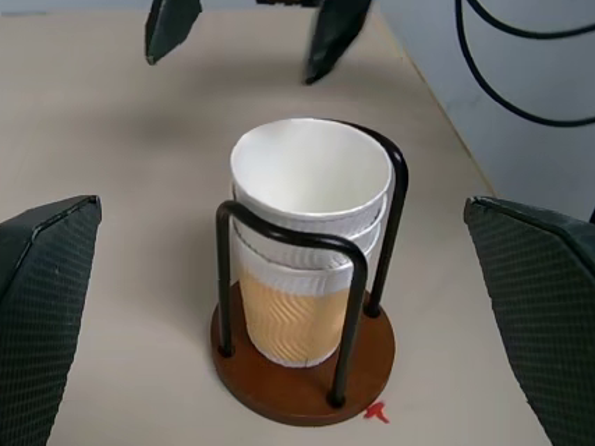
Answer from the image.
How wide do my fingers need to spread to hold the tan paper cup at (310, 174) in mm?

72 mm

